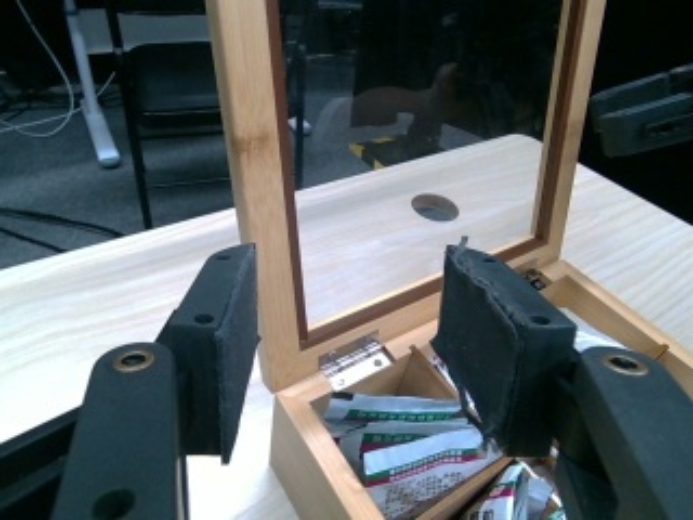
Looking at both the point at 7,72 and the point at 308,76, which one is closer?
the point at 308,76

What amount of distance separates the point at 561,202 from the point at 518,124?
0.071 meters

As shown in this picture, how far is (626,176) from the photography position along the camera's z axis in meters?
1.028

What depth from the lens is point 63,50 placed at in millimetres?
1777

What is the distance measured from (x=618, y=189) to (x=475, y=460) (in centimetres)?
49.0

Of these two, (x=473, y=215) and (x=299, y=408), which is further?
(x=473, y=215)

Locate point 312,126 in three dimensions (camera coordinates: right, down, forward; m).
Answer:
(-0.014, -0.056, 0.197)

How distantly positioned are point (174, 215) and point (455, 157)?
4.279ft

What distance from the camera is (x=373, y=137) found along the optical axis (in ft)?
0.724

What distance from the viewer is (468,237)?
0.290 meters

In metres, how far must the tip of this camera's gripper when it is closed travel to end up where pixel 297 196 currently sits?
0.102

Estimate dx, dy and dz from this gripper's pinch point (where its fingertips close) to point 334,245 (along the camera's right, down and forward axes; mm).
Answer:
(-7, -14, 116)

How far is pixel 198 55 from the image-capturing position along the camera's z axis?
1282mm

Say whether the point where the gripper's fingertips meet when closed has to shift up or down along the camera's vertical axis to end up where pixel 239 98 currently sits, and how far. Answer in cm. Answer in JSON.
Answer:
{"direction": "up", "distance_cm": 6.6}

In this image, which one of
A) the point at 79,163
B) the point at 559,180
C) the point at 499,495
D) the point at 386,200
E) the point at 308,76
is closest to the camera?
the point at 308,76

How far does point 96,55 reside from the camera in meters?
1.756

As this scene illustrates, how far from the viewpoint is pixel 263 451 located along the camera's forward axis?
10.96 inches

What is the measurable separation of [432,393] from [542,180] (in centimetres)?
15.5

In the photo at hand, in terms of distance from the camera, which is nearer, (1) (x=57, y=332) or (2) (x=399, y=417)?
(2) (x=399, y=417)

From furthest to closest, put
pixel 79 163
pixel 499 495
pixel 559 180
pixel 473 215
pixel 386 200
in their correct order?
pixel 79 163 > pixel 559 180 > pixel 473 215 > pixel 386 200 > pixel 499 495

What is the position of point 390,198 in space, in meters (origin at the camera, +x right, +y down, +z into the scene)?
(0.022, -0.031, 0.241)

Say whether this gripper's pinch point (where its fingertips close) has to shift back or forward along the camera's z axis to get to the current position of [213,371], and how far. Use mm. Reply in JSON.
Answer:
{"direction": "back", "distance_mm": 41}

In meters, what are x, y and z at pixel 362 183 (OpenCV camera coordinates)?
(0.007, -0.037, 0.227)

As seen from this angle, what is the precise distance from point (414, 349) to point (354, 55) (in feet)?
0.498

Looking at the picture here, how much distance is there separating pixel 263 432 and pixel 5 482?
0.799 feet

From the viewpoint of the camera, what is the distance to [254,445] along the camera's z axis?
280mm

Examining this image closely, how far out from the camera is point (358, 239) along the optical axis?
0.238 m
